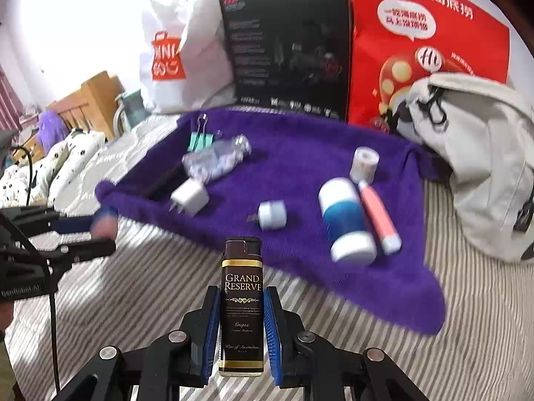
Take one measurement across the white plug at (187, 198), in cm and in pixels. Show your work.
True size ≈ 3.3 cm
Edge pixels: (178, 187), (198, 211)
Apparent size = sqrt((198 - 178)^2 + (211 - 187)^2) = 31 px
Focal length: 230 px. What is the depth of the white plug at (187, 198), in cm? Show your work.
Distance = focal length * true size / apparent size = 230 * 3.3 / 31 = 24.5 cm
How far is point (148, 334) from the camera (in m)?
0.174
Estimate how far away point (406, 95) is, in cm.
19.2
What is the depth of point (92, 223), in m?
0.188
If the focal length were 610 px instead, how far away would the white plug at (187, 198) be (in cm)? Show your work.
Distance = focal length * true size / apparent size = 610 * 3.3 / 31 = 64.9 cm
